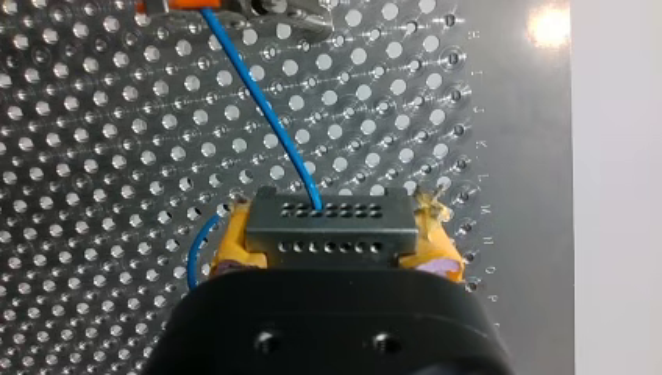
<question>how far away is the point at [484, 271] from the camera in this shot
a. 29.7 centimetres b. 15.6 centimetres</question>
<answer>a. 29.7 centimetres</answer>
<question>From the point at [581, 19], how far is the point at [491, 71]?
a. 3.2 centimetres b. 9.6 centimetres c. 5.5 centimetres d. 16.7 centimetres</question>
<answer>c. 5.5 centimetres</answer>
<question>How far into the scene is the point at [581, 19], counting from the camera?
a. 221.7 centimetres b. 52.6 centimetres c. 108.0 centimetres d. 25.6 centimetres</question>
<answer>d. 25.6 centimetres</answer>
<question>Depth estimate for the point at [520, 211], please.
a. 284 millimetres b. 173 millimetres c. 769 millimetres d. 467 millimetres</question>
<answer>a. 284 millimetres</answer>
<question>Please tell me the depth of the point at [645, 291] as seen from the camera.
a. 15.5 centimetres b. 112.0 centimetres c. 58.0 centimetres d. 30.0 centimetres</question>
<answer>d. 30.0 centimetres</answer>
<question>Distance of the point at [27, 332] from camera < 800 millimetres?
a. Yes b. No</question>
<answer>a. Yes</answer>
